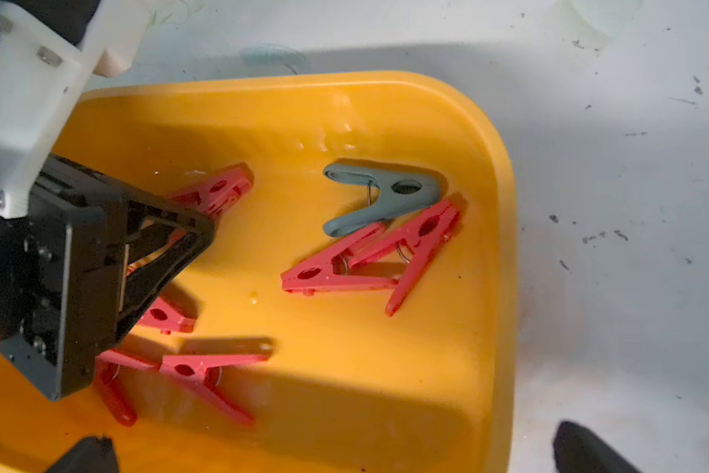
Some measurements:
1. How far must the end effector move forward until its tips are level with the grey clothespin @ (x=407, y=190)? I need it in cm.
14.0
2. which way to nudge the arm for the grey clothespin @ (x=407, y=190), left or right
right
